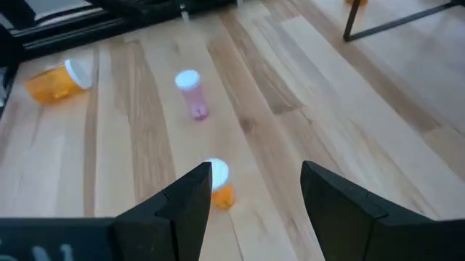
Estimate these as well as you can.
<question>In the camera image, which side of the pink bottle at (190, 91) is the gripper on: left or right?</question>
<answer>right</answer>
<question>gripper left or right of the orange bottle at (217, 183)?</question>
<answer>right</answer>
<question>To bring the pink bottle at (190, 91) over to the orange bottle at (217, 183), does the robot need to move it down or up in the image?</question>
<answer>down</answer>
